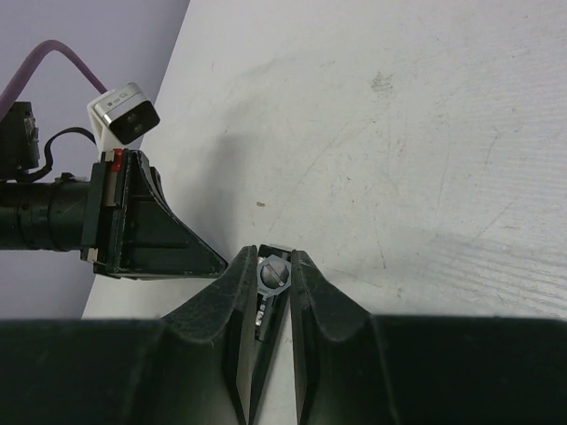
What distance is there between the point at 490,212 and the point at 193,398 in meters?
0.158

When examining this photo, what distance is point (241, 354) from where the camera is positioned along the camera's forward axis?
0.075m

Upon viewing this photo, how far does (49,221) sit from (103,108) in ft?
0.322

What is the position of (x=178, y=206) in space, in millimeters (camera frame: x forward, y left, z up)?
(424, 121, 7)

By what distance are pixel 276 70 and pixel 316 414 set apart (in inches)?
12.80

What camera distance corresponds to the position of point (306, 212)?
0.257 meters

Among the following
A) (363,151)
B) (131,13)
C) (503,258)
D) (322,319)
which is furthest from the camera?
(131,13)

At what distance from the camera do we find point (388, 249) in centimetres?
19.9

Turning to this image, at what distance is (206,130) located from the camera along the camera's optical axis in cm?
42.7

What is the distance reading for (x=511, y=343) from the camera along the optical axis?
33mm

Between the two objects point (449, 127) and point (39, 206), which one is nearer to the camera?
point (449, 127)

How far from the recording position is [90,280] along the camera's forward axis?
64.8 centimetres

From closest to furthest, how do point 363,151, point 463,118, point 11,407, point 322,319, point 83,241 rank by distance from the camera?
point 11,407 < point 322,319 < point 463,118 < point 363,151 < point 83,241

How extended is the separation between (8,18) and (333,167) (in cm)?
58.8

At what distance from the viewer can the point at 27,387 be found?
0.098ft

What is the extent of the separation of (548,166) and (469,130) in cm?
4.2

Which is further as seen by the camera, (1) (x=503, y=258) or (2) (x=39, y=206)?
(2) (x=39, y=206)

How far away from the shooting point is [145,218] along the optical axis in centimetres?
28.8

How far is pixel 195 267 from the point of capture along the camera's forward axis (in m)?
0.287

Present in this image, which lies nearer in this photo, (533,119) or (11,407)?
(11,407)

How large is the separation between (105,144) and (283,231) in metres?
0.162

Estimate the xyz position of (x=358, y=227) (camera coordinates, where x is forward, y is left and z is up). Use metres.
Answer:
(0.219, -0.044, -0.009)

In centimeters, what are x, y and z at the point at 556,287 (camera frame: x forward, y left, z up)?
(13.8, -10.4, -2.9)
